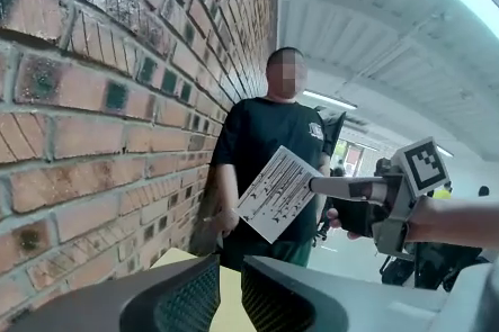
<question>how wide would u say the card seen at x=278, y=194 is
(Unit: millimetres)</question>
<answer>About 89 millimetres.</answer>
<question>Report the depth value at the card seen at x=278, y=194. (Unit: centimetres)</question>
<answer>About 26.7 centimetres.</answer>
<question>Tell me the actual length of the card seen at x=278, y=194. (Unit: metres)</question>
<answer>About 0.134 metres.</answer>
